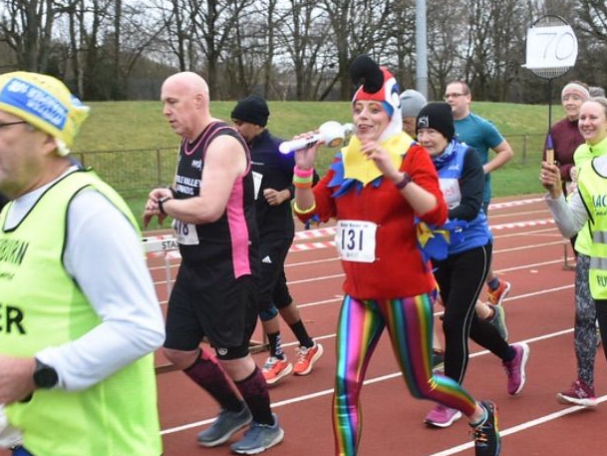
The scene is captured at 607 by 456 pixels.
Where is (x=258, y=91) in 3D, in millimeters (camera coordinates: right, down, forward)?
(-2549, -7731, 53421)

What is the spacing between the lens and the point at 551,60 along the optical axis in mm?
15849

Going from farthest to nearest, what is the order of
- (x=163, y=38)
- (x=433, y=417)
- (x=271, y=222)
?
(x=163, y=38) → (x=271, y=222) → (x=433, y=417)

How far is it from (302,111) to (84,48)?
1213cm

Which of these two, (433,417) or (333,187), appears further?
(433,417)

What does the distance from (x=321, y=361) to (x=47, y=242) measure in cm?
553

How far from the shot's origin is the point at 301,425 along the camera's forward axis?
6.07 m

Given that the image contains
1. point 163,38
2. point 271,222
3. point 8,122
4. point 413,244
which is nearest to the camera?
point 8,122

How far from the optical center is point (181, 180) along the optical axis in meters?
5.28

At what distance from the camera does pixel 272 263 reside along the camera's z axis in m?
6.83

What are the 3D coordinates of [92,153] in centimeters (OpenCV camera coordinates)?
(-491, -173, 2177)

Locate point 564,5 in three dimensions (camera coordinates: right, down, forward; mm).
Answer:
(18131, -15413, 65883)

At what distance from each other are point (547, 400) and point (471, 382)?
2.13ft

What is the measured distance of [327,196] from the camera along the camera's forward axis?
475 centimetres

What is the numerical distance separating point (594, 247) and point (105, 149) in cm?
2689

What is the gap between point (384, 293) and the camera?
4488mm

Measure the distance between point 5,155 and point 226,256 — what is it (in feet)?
9.14

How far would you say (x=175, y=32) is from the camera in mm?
50439

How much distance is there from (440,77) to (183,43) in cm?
1936

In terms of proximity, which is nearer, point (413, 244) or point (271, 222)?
point (413, 244)

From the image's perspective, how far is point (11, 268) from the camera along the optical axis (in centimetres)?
252

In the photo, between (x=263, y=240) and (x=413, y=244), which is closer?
(x=413, y=244)

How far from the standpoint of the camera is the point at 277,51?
54115mm
